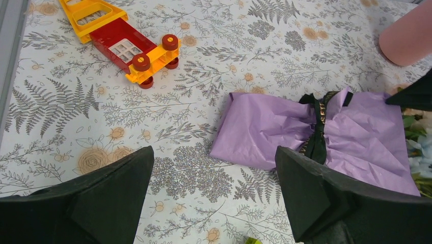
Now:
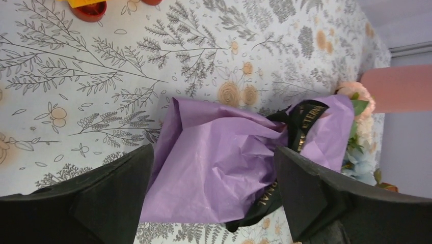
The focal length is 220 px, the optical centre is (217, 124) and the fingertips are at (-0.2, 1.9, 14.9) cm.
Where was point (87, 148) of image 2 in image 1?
[163, 147]
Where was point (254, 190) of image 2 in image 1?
[293, 146]
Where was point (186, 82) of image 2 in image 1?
[207, 99]
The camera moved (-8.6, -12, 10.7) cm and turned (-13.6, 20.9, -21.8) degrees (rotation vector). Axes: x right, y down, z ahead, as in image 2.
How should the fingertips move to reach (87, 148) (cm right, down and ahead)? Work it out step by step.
In image 1: (163, 147)
Lens distortion: small
Corrected for the turn = (163, 147) rotated by (13.6, -20.9, 21.8) degrees = (70, 51)
Shift in y = 51 − 148 = -97 px
Pixels from centre = 51 − 124 = -73 px
Depth = (focal length × move down − pixels from centre × move ahead) ÷ shift = (220 × (-12) − (-73) × 10.7) ÷ (-97) = (-2640 − (-781.1)) ÷ (-97) = -1858.9 ÷ (-97) = 19.2 cm
Right of the camera ≈ -11.5 cm
Down from the camera ≈ 2.1 cm
Offset = (right, down, depth) − fingertips = (-11.5, 2.1, 19.2) − (-0.2, 1.9, 14.9) = (-11.3, 0.2, 4.3) cm
Is that point where the fingertips would close? no
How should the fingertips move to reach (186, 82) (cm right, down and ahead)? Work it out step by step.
In image 1: (207, 99)
Lens distortion: small
Corrected for the turn = (207, 99) rotated by (13.6, -20.9, 21.8) degrees = (143, 21)
Shift in y = 21 − 82 = -61 px
Pixels from centre = 21 − 124 = -103 px
Depth = (focal length × move down − pixels from centre × move ahead) ÷ shift = (220 × (-12) − (-103) × 10.7) ÷ (-61) = (-2640 − (-1102.1)) ÷ (-61) = -1537.9 ÷ (-61) = 25.2 cm
Right of the camera = (x − centre x) × depth ÷ focal length = (186 − 217) × 25.2 ÷ 220 = -3.6 cm
Down from the camera = (y − centre y) × depth ÷ focal length = (82 − 124) × 25.2 ÷ 220 = -4.8 cm
Offset = (right, down, depth) − fingertips = (-3.6, -4.8, 25.2) − (-0.2, 1.9, 14.9) = (-3.4, -6.7, 10.3) cm
Is that point where the fingertips would close? no
